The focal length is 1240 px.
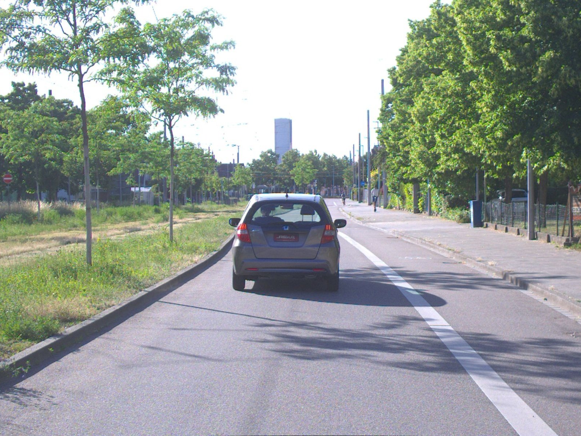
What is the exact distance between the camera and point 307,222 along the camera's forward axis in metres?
18.3

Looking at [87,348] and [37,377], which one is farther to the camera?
[87,348]

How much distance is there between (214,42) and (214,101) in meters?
1.33

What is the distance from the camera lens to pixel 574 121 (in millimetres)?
29654

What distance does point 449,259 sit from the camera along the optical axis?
1139 inches

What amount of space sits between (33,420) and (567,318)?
9269 mm

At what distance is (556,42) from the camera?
2910 centimetres

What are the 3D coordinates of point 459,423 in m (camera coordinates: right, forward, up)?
(1.19, 8.71, -1.43)

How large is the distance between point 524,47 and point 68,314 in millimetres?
18272

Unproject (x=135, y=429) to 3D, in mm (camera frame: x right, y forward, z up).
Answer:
(-1040, 8386, -1410)

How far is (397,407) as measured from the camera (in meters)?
9.29

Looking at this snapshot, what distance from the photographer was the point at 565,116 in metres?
28.9

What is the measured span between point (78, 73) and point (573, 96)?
1530 cm

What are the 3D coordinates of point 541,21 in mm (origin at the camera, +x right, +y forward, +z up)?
(5732, 28321, 4443)

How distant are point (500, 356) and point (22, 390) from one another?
491cm

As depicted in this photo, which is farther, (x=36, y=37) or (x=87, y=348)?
(x=36, y=37)

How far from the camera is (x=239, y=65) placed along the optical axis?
1150 inches

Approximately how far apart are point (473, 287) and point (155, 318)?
23.3 feet

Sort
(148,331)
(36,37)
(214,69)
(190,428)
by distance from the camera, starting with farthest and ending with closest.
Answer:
(214,69) → (36,37) → (148,331) → (190,428)

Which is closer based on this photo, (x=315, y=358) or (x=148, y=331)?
(x=315, y=358)

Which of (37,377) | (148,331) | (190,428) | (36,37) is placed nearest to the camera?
(190,428)

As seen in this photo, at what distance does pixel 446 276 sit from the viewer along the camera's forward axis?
2353 cm

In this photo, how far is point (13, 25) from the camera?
18858mm
